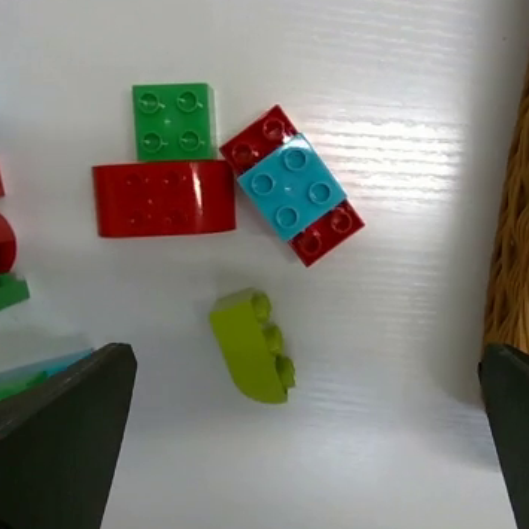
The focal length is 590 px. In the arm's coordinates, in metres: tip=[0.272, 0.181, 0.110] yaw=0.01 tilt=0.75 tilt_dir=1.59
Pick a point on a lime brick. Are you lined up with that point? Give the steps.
Lime brick: pixel (251, 339)
Going straight down, the gripper lands at: (311, 287)
Error right in the image ~ -0.024 m
Error up in the image ~ -0.017 m
Image right, in the arm's axes = (cos(yaw), sin(yaw)) = (cos(0.01), sin(0.01)) = (1.000, 0.010)
Image up, in the arm's axes = (-sin(yaw), cos(yaw)) = (-0.010, 1.000)
Move = error right * image right + error up * image up = -0.024 * (1.000, 0.010) + (-0.017) * (-0.010, 1.000) = (-0.024, -0.017) m
New position = tip + move = (0.272, 0.181) + (-0.024, -0.017) = (0.248, 0.164) m
Length of the move = sqrt((-0.024)**2 + (-0.017)**2) = 0.029 m
Lined up (within 0.02 m)? 0.029 >= 0.02, so no
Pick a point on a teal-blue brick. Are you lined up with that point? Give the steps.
Teal-blue brick: pixel (291, 185)
Going straight down, the gripper lands at: (311, 287)
Error right in the image ~ -0.007 m
Error up in the image ~ 0.046 m
Image right, in the arm's axes = (cos(yaw), sin(yaw)) = (cos(0.01), sin(0.01)) = (1.000, 0.010)
Image up, in the arm's axes = (-sin(yaw), cos(yaw)) = (-0.010, 1.000)
Move = error right * image right + error up * image up = -0.007 * (1.000, 0.010) + 0.046 * (-0.010, 1.000) = (-0.007, 0.046) m
New position = tip + move = (0.272, 0.181) + (-0.007, 0.046) = (0.265, 0.227) m
Length of the move = sqrt((-0.007)**2 + 0.046**2) = 0.047 m
Lined up (within 0.02 m)? 0.047 >= 0.02, so no
